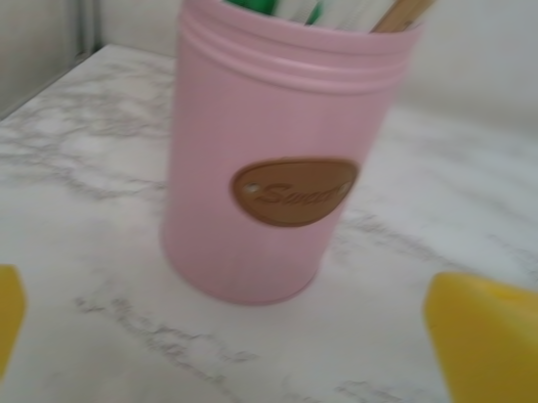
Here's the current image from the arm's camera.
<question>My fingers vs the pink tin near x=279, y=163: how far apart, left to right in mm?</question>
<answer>21 mm to the right or so.</answer>
